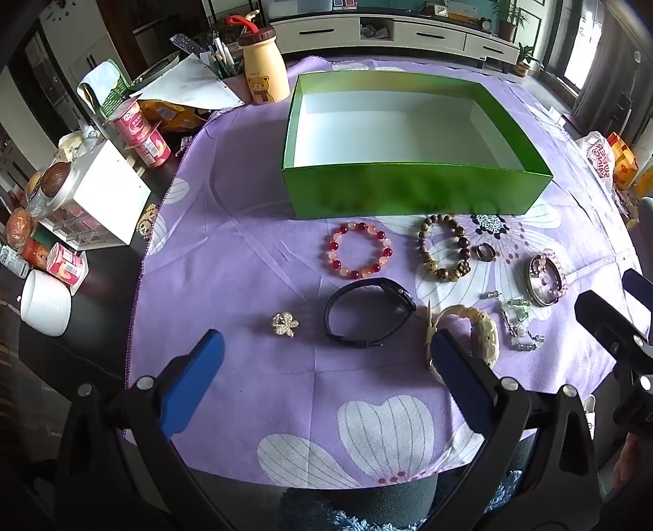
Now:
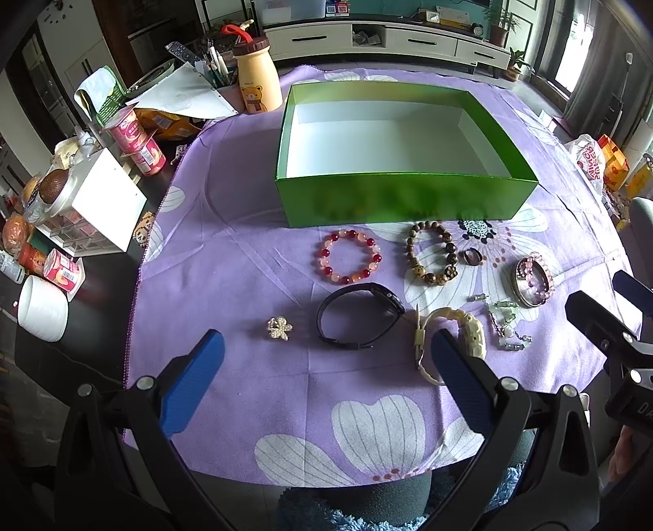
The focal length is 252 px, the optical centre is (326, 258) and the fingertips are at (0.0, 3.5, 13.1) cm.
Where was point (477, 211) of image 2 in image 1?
[490, 205]
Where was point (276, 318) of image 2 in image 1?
[282, 313]
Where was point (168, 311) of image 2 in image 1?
[171, 305]
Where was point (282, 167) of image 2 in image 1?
[289, 156]
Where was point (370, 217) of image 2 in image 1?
[379, 209]
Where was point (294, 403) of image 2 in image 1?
[298, 402]
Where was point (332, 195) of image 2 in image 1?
[340, 186]
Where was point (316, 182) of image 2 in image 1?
[324, 172]
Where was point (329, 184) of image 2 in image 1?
[336, 174]
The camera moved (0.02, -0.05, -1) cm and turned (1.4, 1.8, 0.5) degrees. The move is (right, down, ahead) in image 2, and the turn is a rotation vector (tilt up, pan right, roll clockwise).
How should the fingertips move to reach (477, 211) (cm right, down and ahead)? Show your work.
Same point in image 1: (490, 205)
Lens distortion: too large to triangulate
Depth by eye ≈ 24.1 cm
Right of the camera ≈ 16.9 cm
Down from the camera ≈ -5.3 cm
From the fingertips = (right, down, depth) - fingertips = (16.9, -5.3, 24.1) - (0.0, 3.5, 13.1) = (16.9, -8.8, 11.0) cm
Between the fingers? no
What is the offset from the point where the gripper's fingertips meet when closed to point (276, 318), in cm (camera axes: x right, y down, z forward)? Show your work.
Same point in image 1: (282, 313)
Lens distortion: small
Without the rotation = (282, 313) rotated by (-1.4, -1.8, -0.5) degrees = (274, 320)
Parallax in x = 274 - 276 = -2 px, too small to triangulate
Depth by eye ≈ 22.2 cm
Right of the camera = (x - centre x) × depth / focal length = (276 - 326) × 22.2 / 252 = -4.4 cm
Down from the camera = (y - centre y) × depth / focal length = (318 - 258) × 22.2 / 252 = 5.3 cm
From the fingertips = (right, down, depth) - fingertips = (-4.4, 5.3, 22.2) - (0.0, 3.5, 13.1) = (-4.4, 1.8, 9.1) cm
Between the fingers? no
